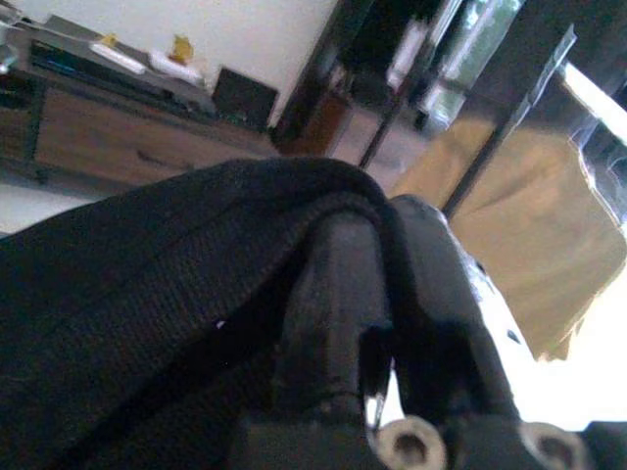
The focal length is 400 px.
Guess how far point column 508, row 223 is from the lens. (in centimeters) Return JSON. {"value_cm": 75.8}
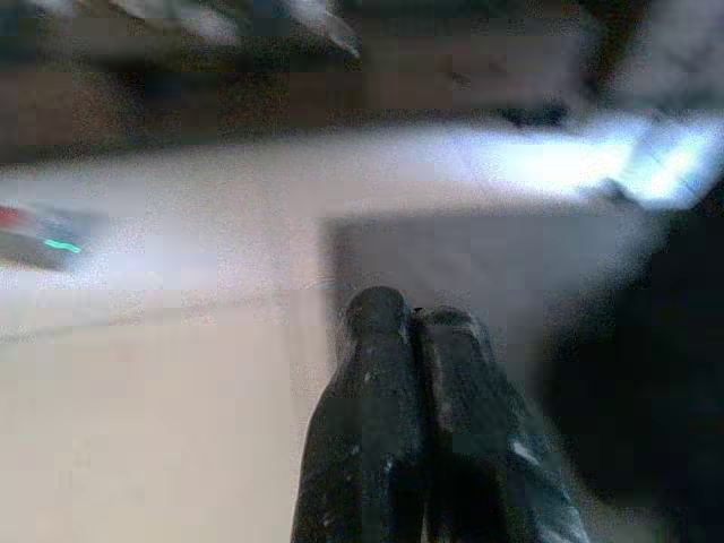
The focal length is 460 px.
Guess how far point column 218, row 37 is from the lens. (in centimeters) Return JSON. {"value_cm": 92.5}
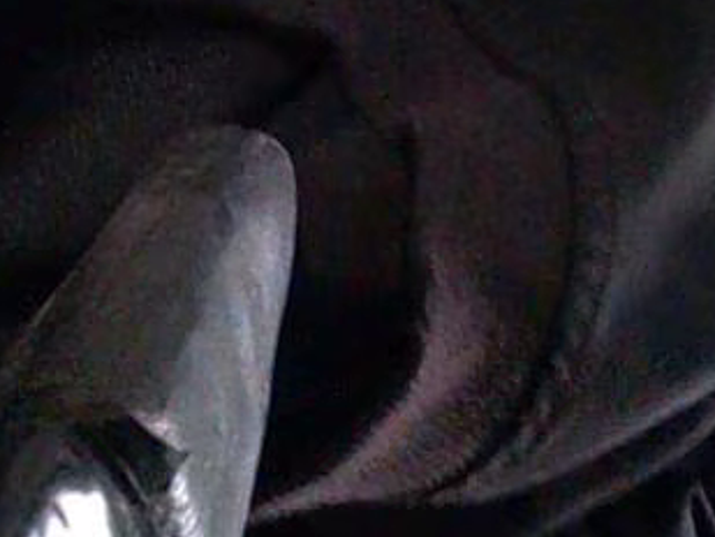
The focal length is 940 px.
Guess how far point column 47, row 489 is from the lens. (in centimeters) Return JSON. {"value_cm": 5.7}
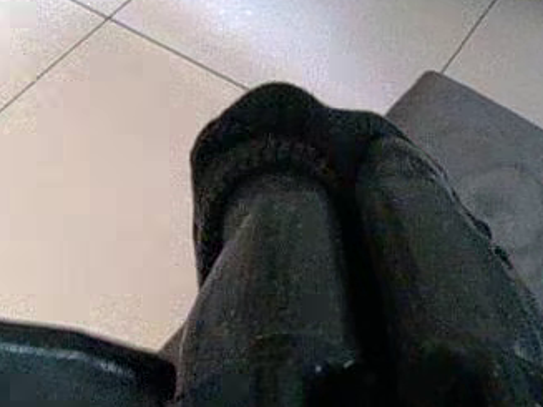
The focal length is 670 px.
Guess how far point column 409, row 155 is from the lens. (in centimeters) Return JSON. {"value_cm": 8.5}
